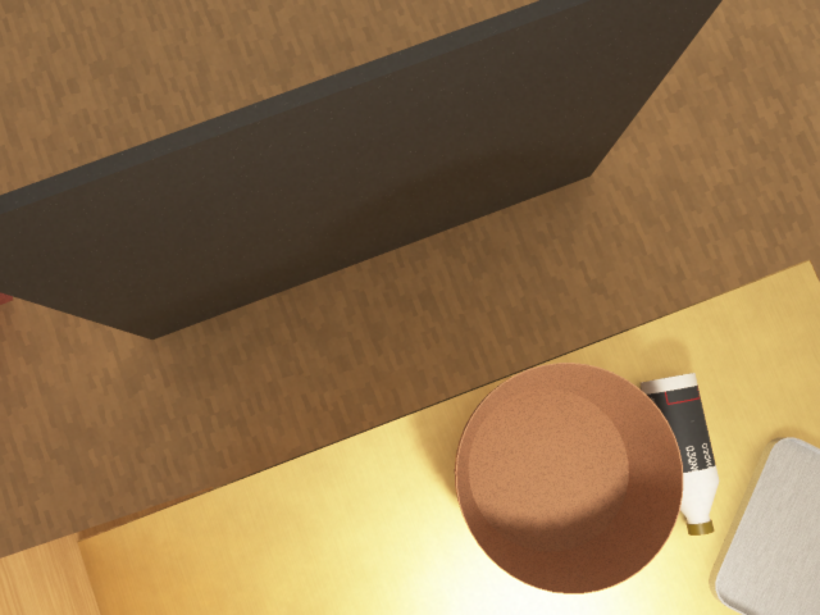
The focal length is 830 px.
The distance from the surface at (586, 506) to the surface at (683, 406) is 171 millimetres.
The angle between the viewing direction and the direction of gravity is 8°.
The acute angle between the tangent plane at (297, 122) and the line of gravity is 0°.
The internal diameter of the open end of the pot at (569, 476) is 242 millimetres.
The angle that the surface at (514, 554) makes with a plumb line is 16°.
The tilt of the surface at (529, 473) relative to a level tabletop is 0°.
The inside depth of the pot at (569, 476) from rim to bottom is 135 millimetres.
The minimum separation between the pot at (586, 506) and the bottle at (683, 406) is 14 millimetres.
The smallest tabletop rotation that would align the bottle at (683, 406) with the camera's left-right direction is 80°.
